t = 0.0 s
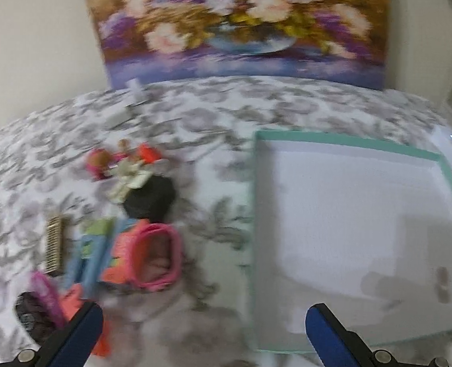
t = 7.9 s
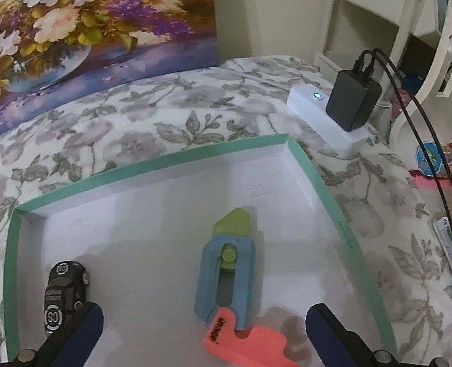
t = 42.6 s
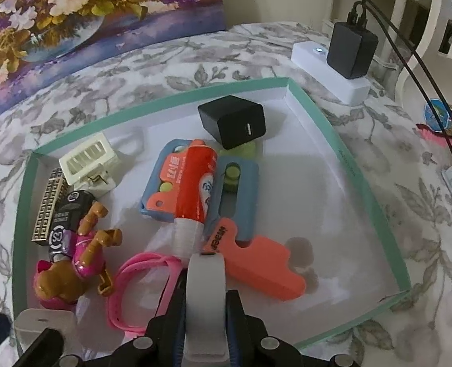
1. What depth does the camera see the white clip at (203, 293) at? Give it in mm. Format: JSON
{"answer_mm": 100}
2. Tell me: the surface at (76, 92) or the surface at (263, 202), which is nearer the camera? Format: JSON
{"answer": "surface at (263, 202)"}
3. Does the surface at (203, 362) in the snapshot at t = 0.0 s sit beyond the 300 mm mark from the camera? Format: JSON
{"answer": false}
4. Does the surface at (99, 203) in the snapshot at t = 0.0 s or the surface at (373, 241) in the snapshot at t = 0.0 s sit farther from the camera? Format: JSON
{"answer": "surface at (99, 203) in the snapshot at t = 0.0 s"}
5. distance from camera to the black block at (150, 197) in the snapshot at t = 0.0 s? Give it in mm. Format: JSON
{"answer_mm": 235}
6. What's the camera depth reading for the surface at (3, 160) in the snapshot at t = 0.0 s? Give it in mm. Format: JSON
{"answer_mm": 402}
